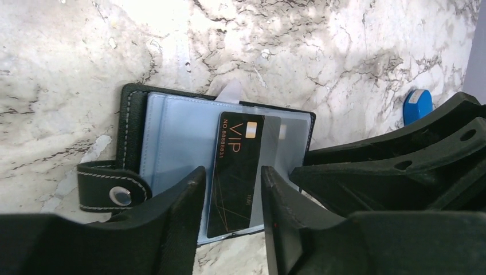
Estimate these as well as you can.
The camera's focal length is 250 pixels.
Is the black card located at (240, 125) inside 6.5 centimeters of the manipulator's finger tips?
yes
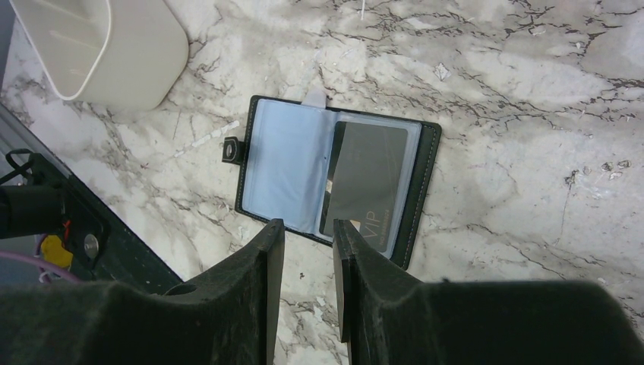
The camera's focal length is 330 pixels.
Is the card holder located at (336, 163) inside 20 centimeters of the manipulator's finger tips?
yes
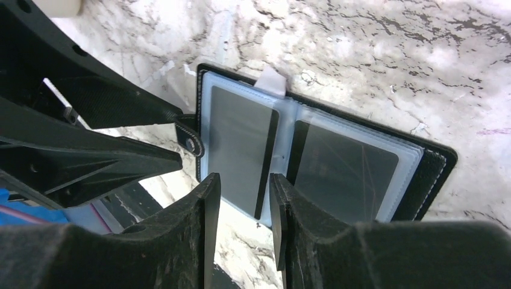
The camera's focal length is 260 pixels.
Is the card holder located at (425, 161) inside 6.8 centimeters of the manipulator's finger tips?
no
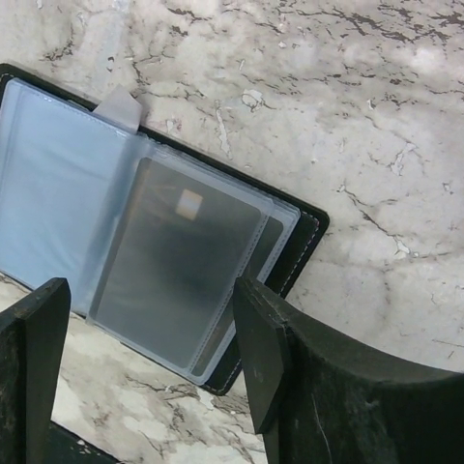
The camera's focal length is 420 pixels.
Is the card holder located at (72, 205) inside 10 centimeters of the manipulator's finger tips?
yes
